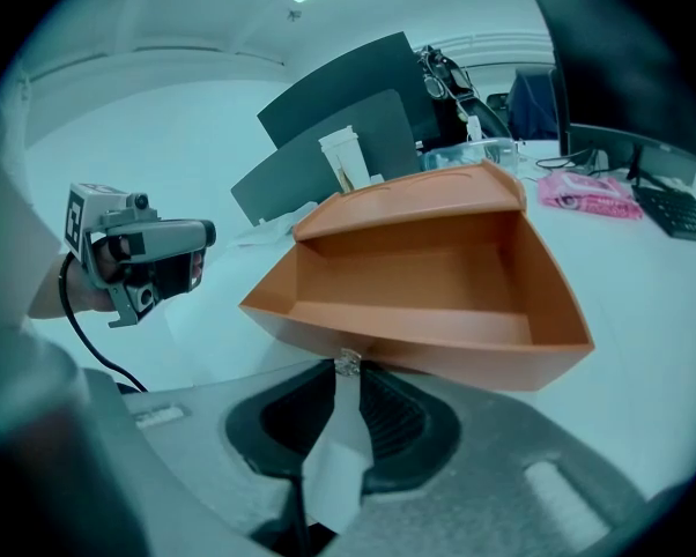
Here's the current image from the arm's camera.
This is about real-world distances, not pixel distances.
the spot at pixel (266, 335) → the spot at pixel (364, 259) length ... 16cm
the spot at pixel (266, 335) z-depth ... 21cm
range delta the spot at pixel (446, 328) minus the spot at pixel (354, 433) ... 3cm
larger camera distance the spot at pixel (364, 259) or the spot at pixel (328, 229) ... the spot at pixel (364, 259)
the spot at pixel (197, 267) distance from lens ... 17cm
